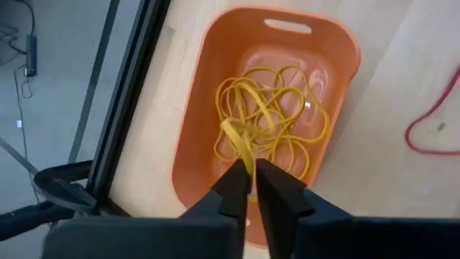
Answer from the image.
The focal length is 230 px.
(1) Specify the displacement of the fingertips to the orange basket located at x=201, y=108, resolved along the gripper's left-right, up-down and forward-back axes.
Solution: 1.4 inches to the left, 0.4 inches up and 3.3 inches forward
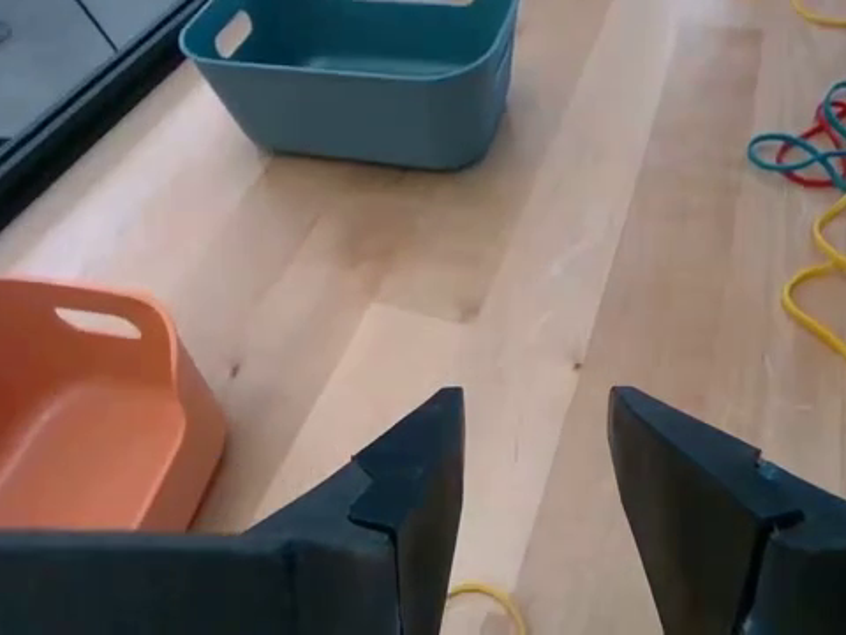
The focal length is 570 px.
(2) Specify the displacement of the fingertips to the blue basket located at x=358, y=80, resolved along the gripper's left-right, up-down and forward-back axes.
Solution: 2.5 inches to the left, 2.8 inches up and 6.5 inches forward
